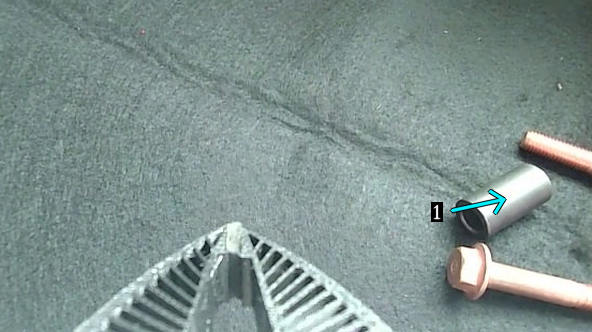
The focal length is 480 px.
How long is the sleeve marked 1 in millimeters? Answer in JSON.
{"estimate_mm": 37}
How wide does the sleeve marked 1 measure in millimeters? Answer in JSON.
{"estimate_mm": 16}
